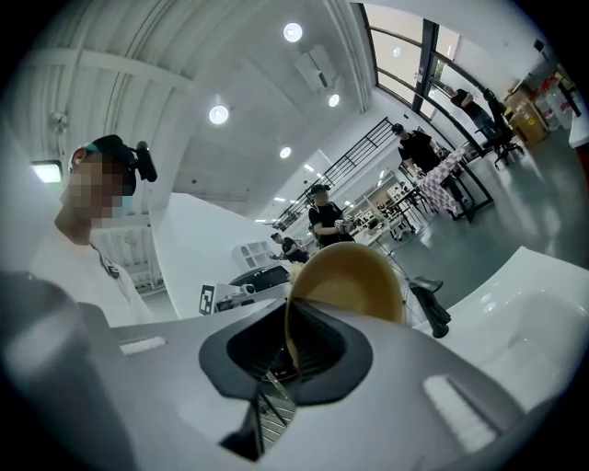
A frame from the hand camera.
Say the depth of the point at 212,214. [m] -> 3.11 m
Assess if the point at 182,207 is at a larger distance from the camera than the point at 364,169. Write 1 for yes and 0 for no. -> 0
For this image, determine the depth of the point at 403,121. [m] -> 3.39 m
Between the point at 250,140 and the point at 244,196, which is further from where the shot was taken? -> The point at 244,196
Estimate depth: the point at 214,148. [m] -> 4.23 m
how far away is the point at 403,121 from the point at 214,148
[m] -> 6.91 m
